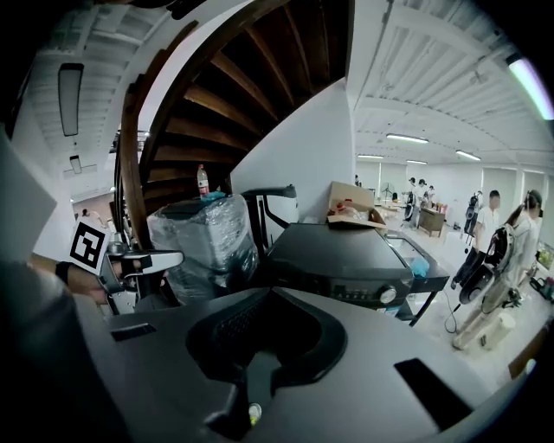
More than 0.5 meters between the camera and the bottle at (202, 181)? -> Yep
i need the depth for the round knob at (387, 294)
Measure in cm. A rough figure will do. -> Its depth is about 32 centimeters.
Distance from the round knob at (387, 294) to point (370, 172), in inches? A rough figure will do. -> Close to 245 inches.
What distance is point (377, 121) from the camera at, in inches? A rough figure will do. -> I'd say 79 inches.
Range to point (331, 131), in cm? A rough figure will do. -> About 133 centimeters from the camera.
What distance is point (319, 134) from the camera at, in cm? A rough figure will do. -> Its depth is about 137 centimeters.
